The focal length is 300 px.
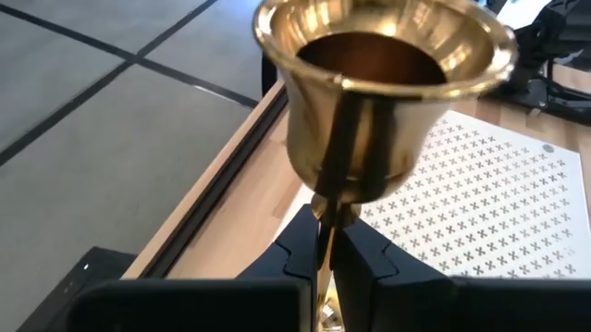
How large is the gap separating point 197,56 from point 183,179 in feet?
3.135

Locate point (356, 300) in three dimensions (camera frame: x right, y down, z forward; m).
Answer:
(0.014, 0.032, 0.070)

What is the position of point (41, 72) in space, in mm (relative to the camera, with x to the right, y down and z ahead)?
(-1543, -567, 1813)

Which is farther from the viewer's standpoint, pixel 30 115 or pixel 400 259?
pixel 30 115

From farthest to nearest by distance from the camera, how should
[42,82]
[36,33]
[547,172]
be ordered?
1. [36,33]
2. [42,82]
3. [547,172]

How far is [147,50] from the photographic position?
198.7 centimetres

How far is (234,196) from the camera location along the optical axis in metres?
0.412

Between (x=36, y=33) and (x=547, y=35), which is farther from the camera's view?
(x=36, y=33)

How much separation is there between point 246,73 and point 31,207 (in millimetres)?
1289

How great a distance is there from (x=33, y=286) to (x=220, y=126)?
1.025 metres

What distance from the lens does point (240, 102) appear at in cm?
174.5

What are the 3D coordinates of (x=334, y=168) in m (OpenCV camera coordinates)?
(0.009, 0.001, 0.070)

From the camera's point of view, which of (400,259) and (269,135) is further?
(269,135)

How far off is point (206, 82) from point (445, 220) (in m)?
1.807

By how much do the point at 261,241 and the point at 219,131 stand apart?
4.303 feet

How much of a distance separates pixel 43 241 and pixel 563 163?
1.638 metres

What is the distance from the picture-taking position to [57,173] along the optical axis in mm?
1420

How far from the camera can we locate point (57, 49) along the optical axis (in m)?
1.947

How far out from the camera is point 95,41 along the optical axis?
2016 mm

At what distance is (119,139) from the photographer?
5.092 ft

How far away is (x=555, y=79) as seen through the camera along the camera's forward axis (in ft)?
1.861

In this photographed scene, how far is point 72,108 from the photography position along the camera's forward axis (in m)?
1.655

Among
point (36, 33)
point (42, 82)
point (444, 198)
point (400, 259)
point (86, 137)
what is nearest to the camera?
point (400, 259)
